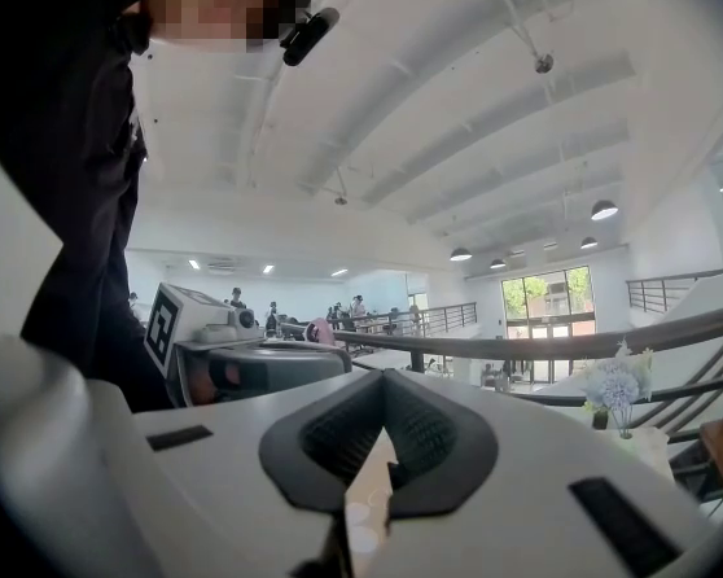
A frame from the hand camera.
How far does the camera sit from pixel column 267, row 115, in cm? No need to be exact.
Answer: 162cm
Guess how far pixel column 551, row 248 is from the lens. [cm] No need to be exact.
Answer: 421cm
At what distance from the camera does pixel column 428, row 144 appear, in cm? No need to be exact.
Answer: 268cm
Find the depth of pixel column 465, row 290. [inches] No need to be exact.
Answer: 266in
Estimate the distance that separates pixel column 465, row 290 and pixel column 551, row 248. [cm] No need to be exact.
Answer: 332cm
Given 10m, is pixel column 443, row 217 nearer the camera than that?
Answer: Yep
